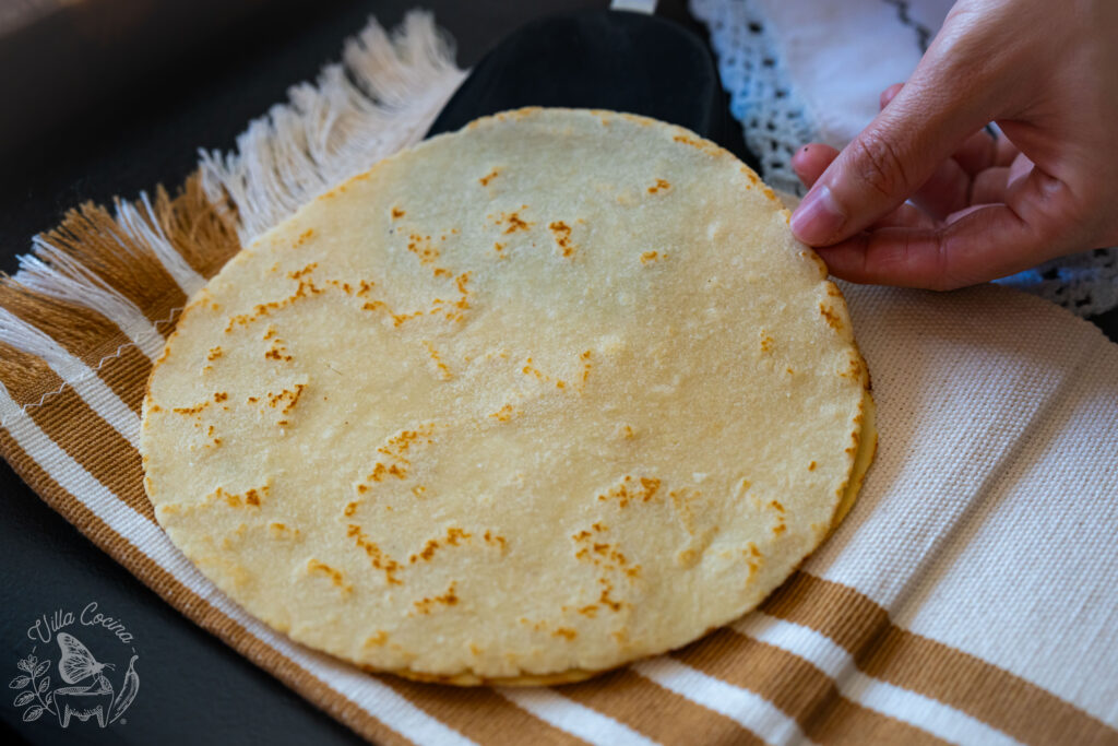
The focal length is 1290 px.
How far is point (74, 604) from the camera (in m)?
0.273
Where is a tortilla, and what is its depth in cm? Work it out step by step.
Position in the image: (510, 406)
Edges: (146, 473), (851, 339)
Apparent size = √((851 - 146)² + (473 - 339)²) = 718 px
Real size ≈ 15.5 cm
Depth = focal length · real size / apparent size = 1290 · 15.5 / 718 = 27.8 cm
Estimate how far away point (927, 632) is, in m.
0.258
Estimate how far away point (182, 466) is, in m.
0.277
